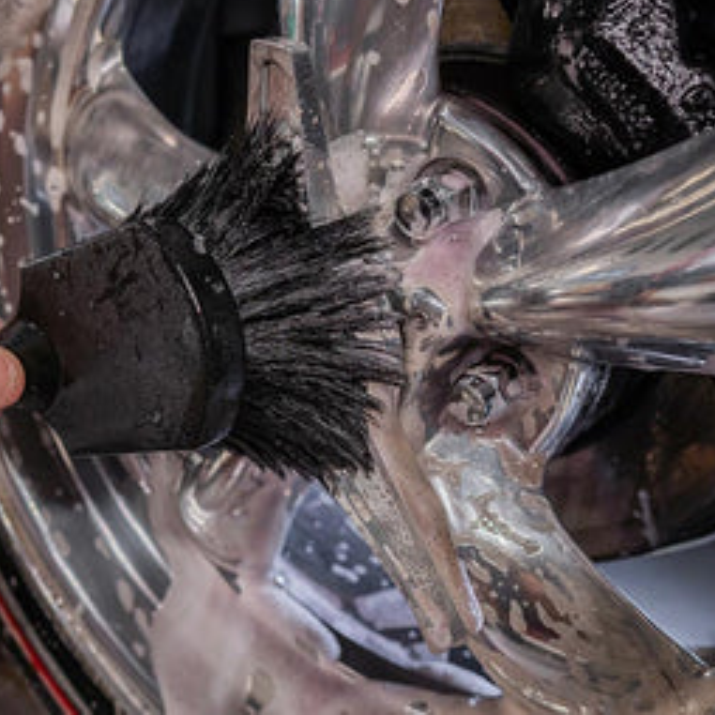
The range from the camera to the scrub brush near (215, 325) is 67.5 cm.
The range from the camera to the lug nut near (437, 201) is 67.2 cm.
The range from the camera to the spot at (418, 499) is 70.4 cm.
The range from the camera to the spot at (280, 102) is 69.8 cm.
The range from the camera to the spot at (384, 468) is 70.6 cm.
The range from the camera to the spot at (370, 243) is 68.2 cm.
